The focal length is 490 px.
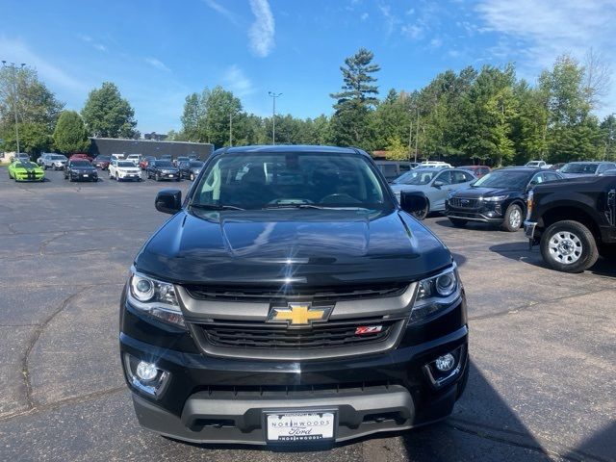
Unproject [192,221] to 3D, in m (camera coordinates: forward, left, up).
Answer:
(3.26, 0.78, 0.06)

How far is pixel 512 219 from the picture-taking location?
13.2m

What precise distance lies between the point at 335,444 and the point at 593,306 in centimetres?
491

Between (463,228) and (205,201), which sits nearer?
(205,201)

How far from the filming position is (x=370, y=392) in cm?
233

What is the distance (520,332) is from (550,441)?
2.08 m

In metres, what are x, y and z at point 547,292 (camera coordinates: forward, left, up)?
(6.62, -3.25, -0.83)

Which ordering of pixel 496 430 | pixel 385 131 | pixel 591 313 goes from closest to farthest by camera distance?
pixel 496 430 → pixel 591 313 → pixel 385 131

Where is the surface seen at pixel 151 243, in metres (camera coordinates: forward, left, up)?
(2.88, 0.92, -0.08)

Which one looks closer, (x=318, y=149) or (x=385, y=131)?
(x=318, y=149)

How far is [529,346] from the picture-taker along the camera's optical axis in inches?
181

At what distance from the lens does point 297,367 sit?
2.29 metres

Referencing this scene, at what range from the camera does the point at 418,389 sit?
94.7 inches

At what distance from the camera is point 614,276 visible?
7586 millimetres

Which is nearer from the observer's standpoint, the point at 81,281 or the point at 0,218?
the point at 81,281

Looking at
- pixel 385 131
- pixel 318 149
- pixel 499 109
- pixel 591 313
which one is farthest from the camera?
pixel 385 131

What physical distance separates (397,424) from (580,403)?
1.89 metres

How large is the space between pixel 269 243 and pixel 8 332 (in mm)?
3667

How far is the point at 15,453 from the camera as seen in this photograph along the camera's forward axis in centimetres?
286

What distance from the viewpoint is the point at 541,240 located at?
816cm

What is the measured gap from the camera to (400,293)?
2467 mm

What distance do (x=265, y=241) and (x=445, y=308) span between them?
104 centimetres

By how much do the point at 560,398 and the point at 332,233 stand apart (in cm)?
221
